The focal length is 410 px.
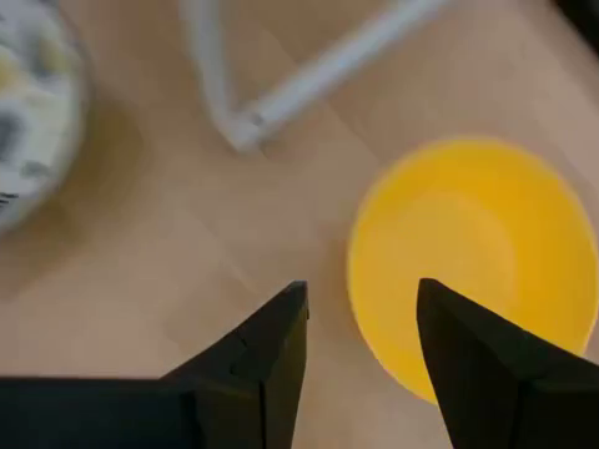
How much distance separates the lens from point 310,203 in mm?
212

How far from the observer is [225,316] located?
20.1cm

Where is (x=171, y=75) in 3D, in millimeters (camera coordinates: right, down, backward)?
(-66, -77, -213)

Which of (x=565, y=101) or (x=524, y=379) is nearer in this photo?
(x=524, y=379)

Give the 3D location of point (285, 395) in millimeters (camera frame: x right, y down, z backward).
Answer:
(-3, 32, -75)

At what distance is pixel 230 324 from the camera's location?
0.20 meters

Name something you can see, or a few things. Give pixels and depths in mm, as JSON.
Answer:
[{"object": "wooden counter", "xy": [119, 299], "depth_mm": 197}, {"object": "white rack leg", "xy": [307, 75], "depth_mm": 219}, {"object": "yellow bowl", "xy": [487, 255], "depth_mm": 216}]

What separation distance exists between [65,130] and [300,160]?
0.346 feet

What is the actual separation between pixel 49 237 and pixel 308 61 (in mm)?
159

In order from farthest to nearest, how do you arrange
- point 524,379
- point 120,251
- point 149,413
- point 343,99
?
point 343,99 > point 120,251 > point 524,379 > point 149,413

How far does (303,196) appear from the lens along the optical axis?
0.21m

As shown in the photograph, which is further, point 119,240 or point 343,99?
point 343,99

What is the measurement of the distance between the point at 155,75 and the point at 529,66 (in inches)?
8.43

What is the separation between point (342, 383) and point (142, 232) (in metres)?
0.12

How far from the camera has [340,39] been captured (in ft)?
0.74

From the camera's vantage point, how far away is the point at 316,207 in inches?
8.34

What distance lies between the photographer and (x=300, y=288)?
10.2 cm

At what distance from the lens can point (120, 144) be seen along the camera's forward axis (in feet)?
0.68
